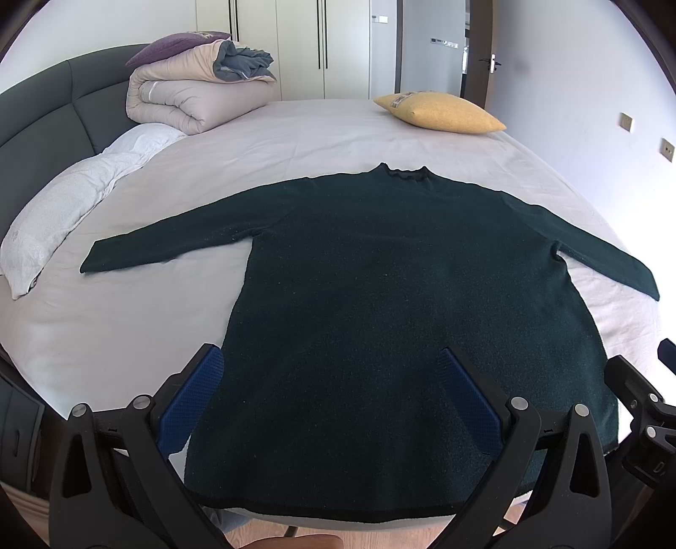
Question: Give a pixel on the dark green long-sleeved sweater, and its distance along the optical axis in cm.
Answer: (380,304), 30.4 centimetres

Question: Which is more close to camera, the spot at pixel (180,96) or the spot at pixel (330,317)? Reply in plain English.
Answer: The spot at pixel (330,317) is closer to the camera.

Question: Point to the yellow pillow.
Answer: (440,112)

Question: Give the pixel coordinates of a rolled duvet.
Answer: (186,97)

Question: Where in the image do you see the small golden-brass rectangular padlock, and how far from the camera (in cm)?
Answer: I can't spot any small golden-brass rectangular padlock.

